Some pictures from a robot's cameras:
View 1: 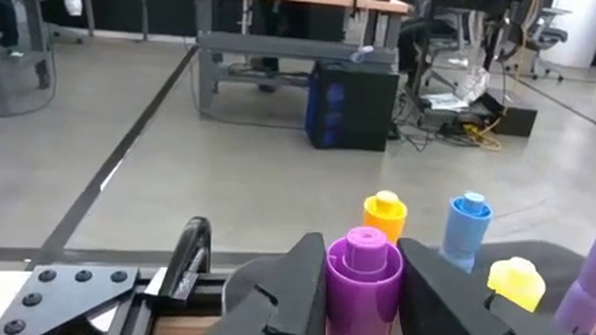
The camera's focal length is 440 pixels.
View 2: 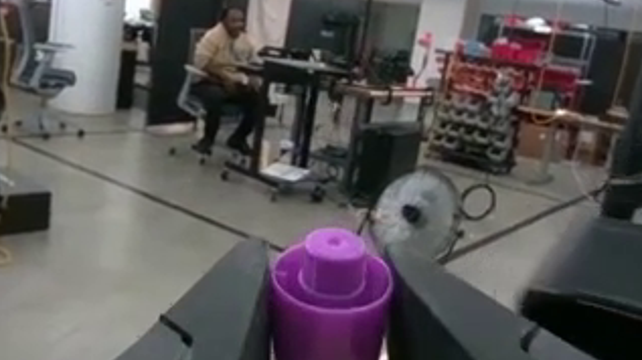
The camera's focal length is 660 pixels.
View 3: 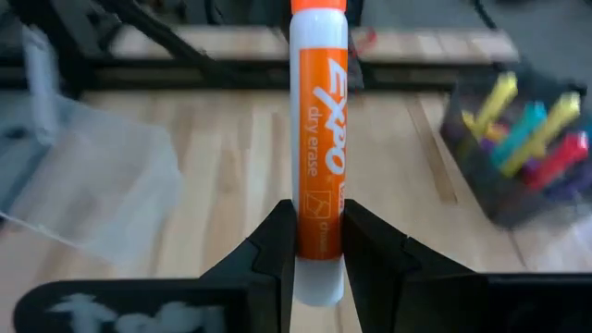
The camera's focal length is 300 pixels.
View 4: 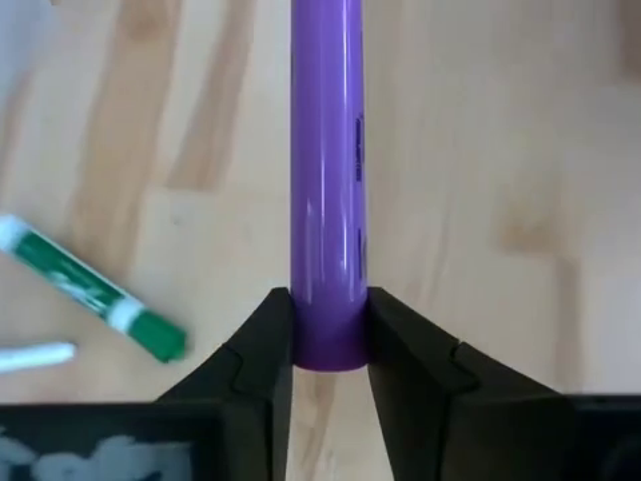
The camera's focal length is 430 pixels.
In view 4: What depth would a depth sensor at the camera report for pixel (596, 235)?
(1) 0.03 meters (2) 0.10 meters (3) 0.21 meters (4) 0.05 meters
3
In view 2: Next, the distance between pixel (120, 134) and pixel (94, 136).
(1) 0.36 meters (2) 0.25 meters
2
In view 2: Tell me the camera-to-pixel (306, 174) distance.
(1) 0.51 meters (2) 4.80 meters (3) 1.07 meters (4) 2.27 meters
2
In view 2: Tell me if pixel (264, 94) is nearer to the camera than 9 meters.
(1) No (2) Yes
2
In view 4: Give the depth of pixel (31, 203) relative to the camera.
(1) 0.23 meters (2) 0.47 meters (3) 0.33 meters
1
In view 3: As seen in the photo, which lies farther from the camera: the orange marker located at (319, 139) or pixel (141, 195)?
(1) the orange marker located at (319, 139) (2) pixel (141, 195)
2
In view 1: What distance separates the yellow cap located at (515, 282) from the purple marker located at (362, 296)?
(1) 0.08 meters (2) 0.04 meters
1
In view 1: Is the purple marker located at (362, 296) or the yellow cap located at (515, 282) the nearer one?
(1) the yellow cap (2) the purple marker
2
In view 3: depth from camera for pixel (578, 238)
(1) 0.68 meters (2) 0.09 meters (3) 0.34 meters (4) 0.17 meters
3
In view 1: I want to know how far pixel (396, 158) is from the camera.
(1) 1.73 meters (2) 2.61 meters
2
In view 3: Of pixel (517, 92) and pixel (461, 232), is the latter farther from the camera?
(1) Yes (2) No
2
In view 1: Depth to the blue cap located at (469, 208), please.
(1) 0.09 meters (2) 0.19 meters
2
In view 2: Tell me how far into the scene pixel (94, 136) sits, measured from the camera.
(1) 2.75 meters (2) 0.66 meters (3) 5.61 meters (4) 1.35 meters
3
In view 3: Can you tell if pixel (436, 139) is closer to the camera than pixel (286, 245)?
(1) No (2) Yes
1
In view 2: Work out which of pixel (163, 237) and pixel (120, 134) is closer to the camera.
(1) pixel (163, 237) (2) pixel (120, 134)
1
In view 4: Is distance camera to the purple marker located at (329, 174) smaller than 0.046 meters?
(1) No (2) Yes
1
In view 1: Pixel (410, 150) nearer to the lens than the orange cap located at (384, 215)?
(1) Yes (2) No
2
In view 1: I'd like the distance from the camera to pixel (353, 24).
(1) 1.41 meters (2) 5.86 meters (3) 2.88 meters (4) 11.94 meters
3
